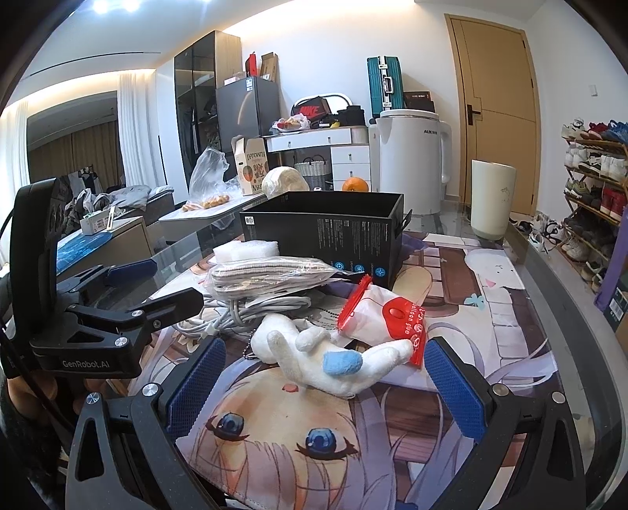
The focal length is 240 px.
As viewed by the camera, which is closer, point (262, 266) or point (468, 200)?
point (262, 266)

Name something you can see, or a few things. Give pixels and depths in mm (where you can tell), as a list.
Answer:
- white foam roll (245, 250): 244 mm
- white charging cable (243, 314)
- white cylinder (493, 198): 307 mm
- open black box (326, 232): 233 mm
- red-and-white packet (383, 318): 160 mm

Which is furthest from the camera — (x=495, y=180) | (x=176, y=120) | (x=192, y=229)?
(x=176, y=120)

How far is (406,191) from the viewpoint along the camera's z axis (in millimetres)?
463

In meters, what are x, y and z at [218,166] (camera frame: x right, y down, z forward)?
(-0.594, -0.584, 1.144)

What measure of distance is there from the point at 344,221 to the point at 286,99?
9.051 feet

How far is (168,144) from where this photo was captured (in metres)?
2.452

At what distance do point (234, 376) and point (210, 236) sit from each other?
1.218 ft

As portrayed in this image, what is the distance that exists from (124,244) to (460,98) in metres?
2.716

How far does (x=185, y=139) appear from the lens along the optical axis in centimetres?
235.6

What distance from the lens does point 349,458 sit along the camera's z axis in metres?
0.102

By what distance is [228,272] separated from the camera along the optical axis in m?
0.174

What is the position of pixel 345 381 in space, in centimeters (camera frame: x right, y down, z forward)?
(1.1, 5.9, 12.2)

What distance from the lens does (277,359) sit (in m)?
0.135

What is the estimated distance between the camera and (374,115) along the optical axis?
169.0 cm

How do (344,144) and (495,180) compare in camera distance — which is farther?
(344,144)

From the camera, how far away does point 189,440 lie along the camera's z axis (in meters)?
0.106

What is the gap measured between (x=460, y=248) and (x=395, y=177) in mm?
227
